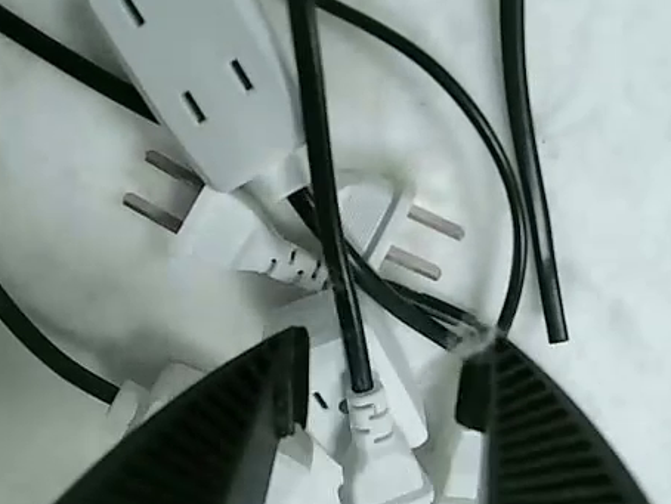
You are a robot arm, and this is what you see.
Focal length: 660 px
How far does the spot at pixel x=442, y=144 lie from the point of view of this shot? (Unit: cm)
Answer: Approx. 16.3 centimetres.
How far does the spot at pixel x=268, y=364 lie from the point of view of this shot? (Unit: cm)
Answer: Approx. 12.3 centimetres.
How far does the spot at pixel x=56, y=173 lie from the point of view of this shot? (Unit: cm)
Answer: Approx. 17.0 centimetres.
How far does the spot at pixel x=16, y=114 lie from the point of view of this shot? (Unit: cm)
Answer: Approx. 16.4 centimetres.
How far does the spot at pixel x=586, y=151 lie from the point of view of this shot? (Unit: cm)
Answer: Approx. 16.2 centimetres.
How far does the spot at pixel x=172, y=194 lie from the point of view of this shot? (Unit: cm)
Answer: Approx. 17.1 centimetres.
